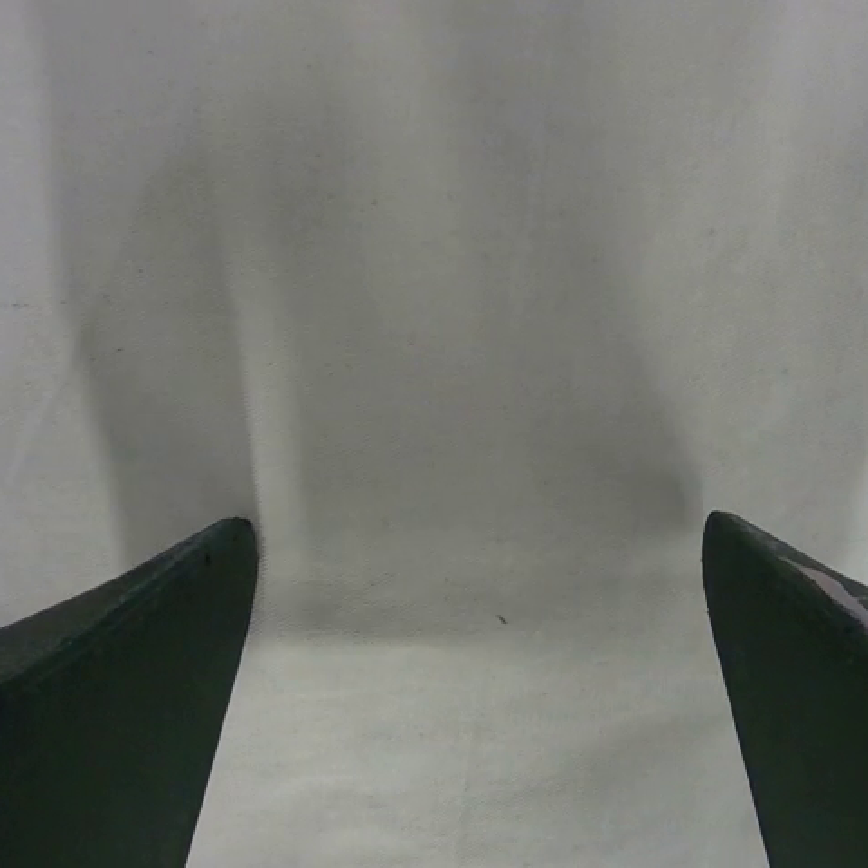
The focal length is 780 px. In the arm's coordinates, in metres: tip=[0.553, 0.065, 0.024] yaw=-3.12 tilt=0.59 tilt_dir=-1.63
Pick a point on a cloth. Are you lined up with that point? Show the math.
Cloth: at (469, 284)
Spot straight below the gripper: (472, 523)
Gap right in the image ≈ -0.001 m
Gap up in the image ≈ 0.046 m
Image right, in the arm's axes = (cos(yaw), sin(yaw)) = (cos(-3.12), sin(-3.12)) = (-1.000, -0.022)
Image up, in the arm's axes = (-sin(yaw), cos(yaw)) = (0.022, -1.000)
Move = gap right · image right + gap up · image up = -0.001 · (-1.000, -0.022) + 0.046 · (0.022, -1.000) = (0.002, -0.046) m
Goal = tip + move = (0.553, 0.065) + (0.002, -0.046) = (0.555, 0.019) m
Distance to move = √(0.002² + (-0.046)²) = 0.046 m
Lined up (within 0.02 m)? 0.046 ≥ 0.02, so no
